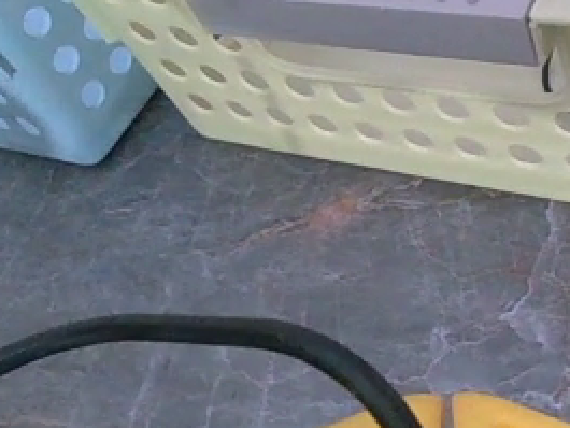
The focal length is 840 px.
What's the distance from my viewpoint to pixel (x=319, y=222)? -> 9.4 in from the camera.
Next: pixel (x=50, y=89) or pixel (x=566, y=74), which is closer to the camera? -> It's pixel (x=566, y=74).
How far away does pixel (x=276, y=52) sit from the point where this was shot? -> Roughly 8.2 in.
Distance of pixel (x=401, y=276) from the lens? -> 8.6 in or so.
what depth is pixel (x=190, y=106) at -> Roughly 10.2 in from the viewpoint.
